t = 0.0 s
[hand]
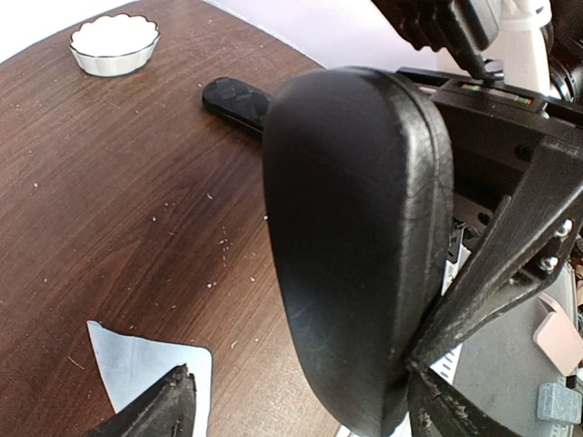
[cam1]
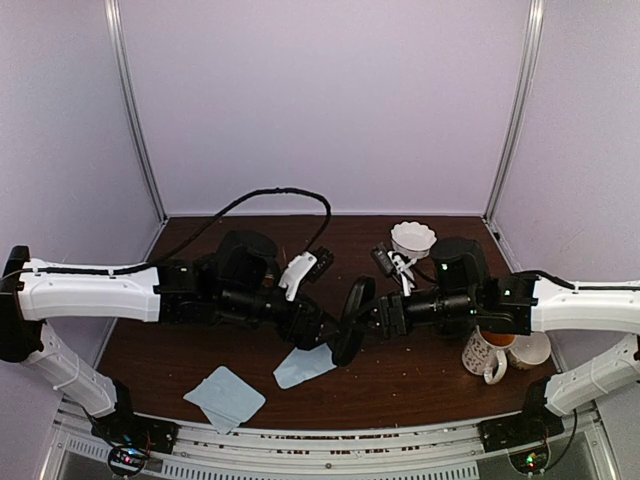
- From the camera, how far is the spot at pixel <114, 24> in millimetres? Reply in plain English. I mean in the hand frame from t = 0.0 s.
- That's 361 millimetres.
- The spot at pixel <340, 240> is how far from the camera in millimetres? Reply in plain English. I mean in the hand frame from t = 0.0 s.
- Maybe 80 millimetres.
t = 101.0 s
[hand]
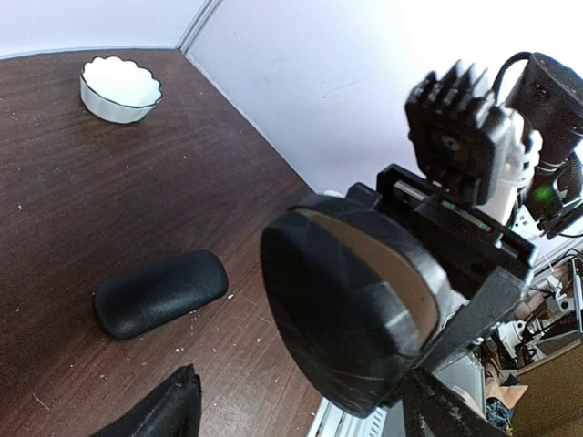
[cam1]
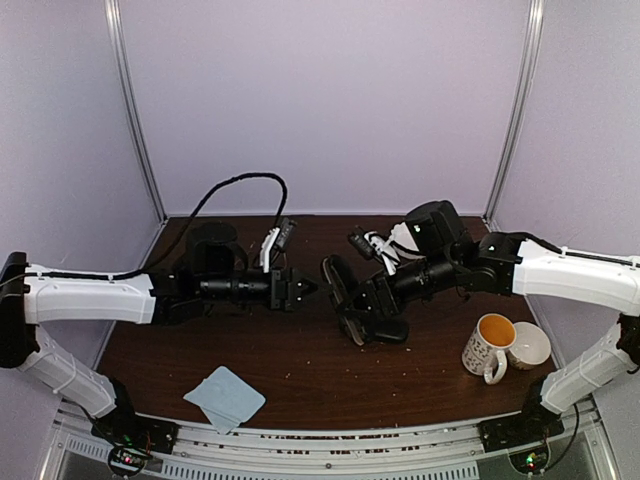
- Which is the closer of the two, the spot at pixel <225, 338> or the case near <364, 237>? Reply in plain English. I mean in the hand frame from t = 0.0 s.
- The closer one is the case near <364, 237>.
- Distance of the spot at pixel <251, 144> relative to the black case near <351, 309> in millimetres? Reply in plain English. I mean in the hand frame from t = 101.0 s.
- Roughly 587 millimetres in a straight line.
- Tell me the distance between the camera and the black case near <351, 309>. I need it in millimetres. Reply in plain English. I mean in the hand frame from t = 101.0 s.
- Its depth is about 70 millimetres.
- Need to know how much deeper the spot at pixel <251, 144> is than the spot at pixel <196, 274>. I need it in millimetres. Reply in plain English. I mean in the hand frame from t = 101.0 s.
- The spot at pixel <251, 144> is 299 millimetres farther back.
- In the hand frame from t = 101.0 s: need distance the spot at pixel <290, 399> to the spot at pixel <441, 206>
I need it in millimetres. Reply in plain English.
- Best guess: 302 millimetres.
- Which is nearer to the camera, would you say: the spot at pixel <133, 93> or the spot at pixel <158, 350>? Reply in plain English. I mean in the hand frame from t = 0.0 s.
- Closer: the spot at pixel <158, 350>
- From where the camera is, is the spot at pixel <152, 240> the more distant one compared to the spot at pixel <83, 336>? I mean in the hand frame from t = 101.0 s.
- yes
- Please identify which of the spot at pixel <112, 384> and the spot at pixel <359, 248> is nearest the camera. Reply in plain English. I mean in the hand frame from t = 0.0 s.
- The spot at pixel <359, 248>, by the look of it.
